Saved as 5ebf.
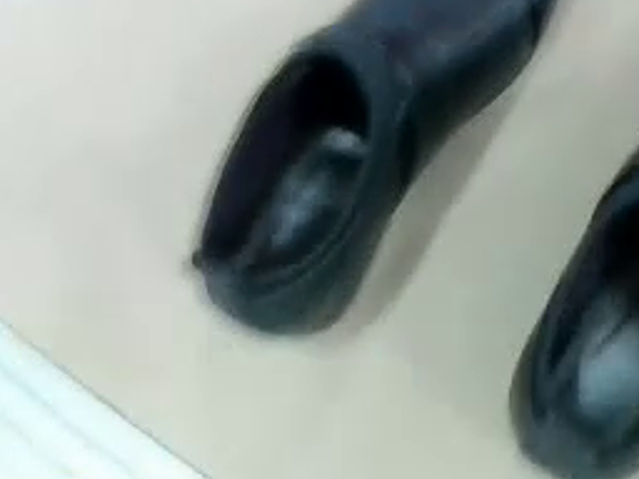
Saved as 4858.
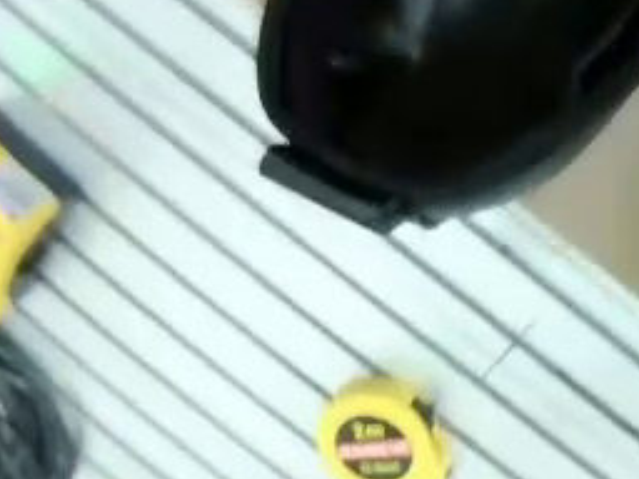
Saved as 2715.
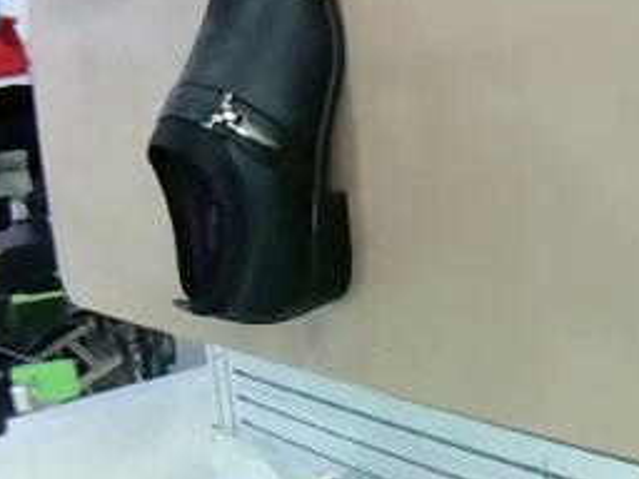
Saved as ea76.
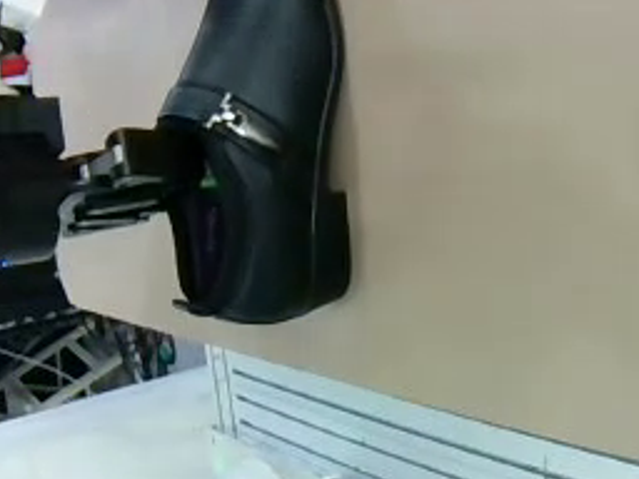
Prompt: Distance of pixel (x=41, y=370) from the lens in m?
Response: 3.928 metres.

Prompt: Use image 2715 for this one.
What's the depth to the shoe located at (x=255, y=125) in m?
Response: 0.510 metres.

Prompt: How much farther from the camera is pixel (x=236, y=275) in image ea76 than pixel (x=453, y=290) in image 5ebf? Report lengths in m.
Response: 0.096 metres.

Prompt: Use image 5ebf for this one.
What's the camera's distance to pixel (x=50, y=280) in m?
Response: 0.498 metres.

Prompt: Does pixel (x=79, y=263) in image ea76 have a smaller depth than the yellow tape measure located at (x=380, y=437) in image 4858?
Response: No.

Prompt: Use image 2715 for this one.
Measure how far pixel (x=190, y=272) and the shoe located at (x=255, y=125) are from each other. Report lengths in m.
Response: 0.104 metres.

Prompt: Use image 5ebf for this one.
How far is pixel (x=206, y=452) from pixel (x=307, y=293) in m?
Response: 0.130 metres.

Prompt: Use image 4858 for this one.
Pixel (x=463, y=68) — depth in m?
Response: 0.132 metres.

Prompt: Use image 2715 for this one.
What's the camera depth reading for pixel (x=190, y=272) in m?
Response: 0.554 metres.

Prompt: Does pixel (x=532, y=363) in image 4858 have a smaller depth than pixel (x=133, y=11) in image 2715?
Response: Yes.

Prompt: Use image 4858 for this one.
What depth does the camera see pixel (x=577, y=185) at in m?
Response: 0.226 metres.

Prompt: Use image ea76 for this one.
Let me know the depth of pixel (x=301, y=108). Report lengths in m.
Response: 0.517 metres.

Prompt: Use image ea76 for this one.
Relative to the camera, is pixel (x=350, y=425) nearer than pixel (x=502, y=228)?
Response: No.

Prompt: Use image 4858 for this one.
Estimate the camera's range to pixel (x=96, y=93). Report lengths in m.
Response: 0.445 metres.

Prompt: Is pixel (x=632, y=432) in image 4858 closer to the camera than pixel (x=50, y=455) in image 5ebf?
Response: Yes.

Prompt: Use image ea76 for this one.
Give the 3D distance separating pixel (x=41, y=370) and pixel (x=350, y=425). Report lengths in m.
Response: 3.364 metres.

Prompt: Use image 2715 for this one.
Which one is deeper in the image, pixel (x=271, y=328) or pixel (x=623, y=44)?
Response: Pixel (x=271, y=328).

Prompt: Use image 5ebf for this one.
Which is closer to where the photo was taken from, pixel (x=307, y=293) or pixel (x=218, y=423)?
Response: Pixel (x=307, y=293).

